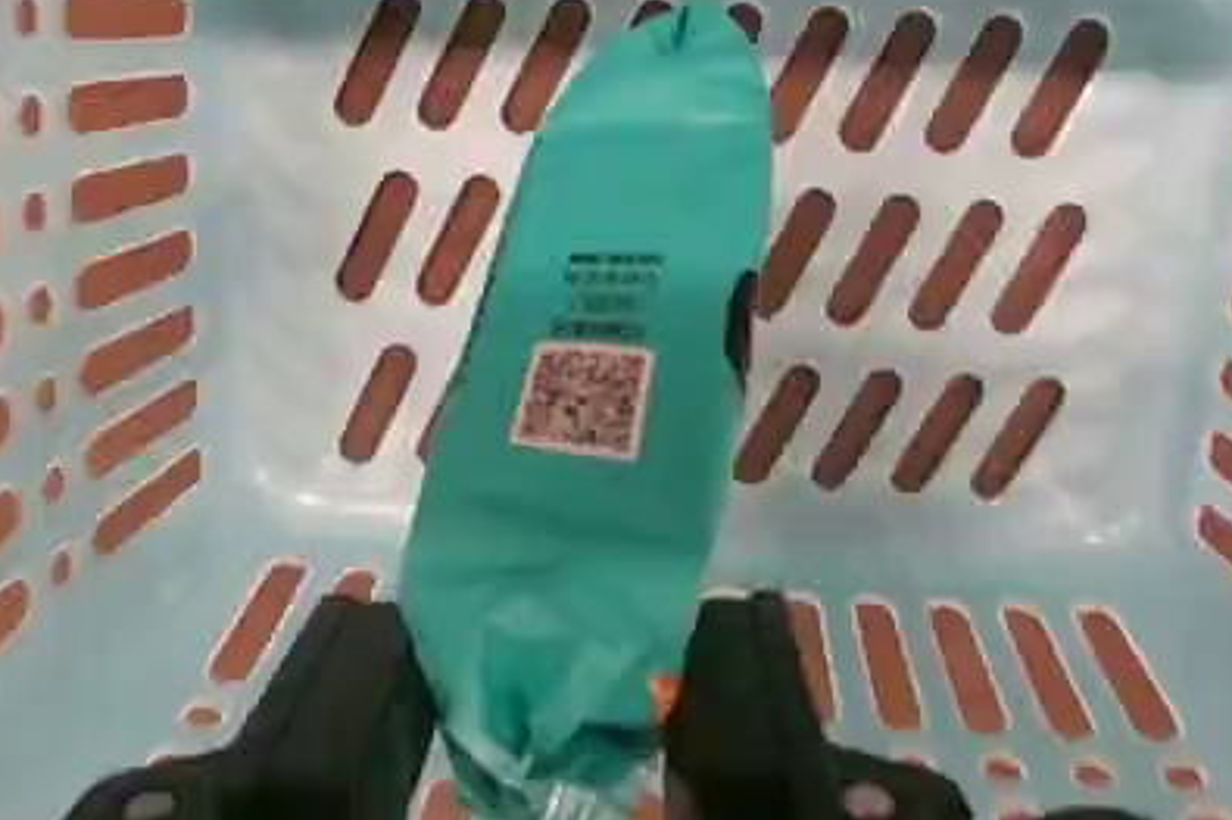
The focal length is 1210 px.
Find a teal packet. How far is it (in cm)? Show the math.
Pixel: (575, 487)
Edge pixels: (443, 418), (723, 492)
Span in pixels = sqrt((723 - 443)^2 + (492 - 418)^2) = 290 px
Real span ≈ 3.3 cm
Depth = focal length * real span / span in pixels = 1210 * 3.3 / 290 = 13.8 cm
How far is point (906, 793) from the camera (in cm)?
10.0
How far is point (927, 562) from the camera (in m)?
0.329
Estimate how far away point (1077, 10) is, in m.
0.300
